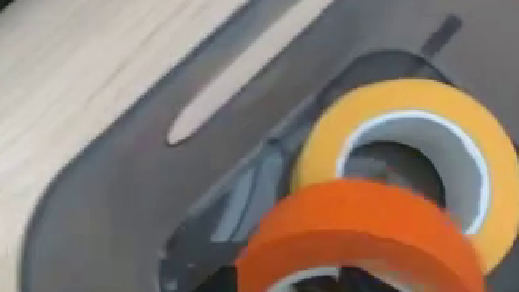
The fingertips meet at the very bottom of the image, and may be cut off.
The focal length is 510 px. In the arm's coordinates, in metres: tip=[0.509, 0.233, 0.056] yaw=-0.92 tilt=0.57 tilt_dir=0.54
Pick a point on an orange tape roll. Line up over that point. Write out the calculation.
Orange tape roll: at (365, 224)
Going straight down, the gripper lands at: (286, 283)
Error right in the picture ~ 0.015 m
Error up in the picture ~ 0.011 m
Picture right, in the arm's axes = (cos(yaw), sin(yaw)) = (cos(-0.92), sin(-0.92)) = (0.606, -0.796)
Picture up, in the arm's axes = (-sin(yaw), cos(yaw)) = (0.796, 0.606)
Move = error right * picture right + error up * picture up = 0.015 * (0.606, -0.796) + 0.011 * (0.796, 0.606) = (0.018, -0.005) m
New position = tip + move = (0.509, 0.233) + (0.018, -0.005) = (0.527, 0.228) m
Length of the move = sqrt(0.018**2 + (-0.005)**2) = 0.019 m
Lined up before the move (within 0.02 m)? 0.019 < 0.02, so yes
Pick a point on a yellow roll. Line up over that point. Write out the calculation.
Yellow roll: at (425, 142)
Going straight down, the gripper lands at: (286, 283)
Error right in the picture ~ 0.045 m
Error up in the picture ~ 0.041 m
Picture right, in the arm's axes = (cos(yaw), sin(yaw)) = (cos(-0.92), sin(-0.92)) = (0.606, -0.796)
Picture up, in the arm's axes = (-sin(yaw), cos(yaw)) = (0.796, 0.606)
Move = error right * picture right + error up * picture up = 0.045 * (0.606, -0.796) + 0.041 * (0.796, 0.606) = (0.060, -0.011) m
New position = tip + move = (0.509, 0.233) + (0.060, -0.011) = (0.569, 0.222) m
Length of the move = sqrt(0.060**2 + (-0.011)**2) = 0.061 m
Lined up before the move (within 0.02 m)? 0.061 >= 0.02, so no
